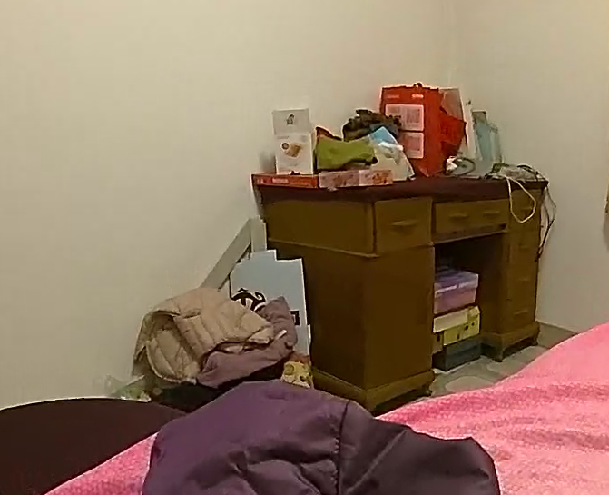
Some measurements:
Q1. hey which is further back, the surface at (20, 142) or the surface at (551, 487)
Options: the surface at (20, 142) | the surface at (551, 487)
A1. the surface at (20, 142)

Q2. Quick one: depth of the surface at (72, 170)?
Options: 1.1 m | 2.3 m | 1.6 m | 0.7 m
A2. 1.6 m

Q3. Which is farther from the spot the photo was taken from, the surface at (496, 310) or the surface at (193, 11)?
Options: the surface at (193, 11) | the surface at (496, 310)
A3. the surface at (496, 310)

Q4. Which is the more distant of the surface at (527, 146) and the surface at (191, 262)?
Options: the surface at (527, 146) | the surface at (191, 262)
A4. the surface at (527, 146)

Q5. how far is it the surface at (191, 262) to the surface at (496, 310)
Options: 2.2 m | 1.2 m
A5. 1.2 m

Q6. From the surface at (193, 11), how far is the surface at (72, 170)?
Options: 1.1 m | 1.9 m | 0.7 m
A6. 0.7 m

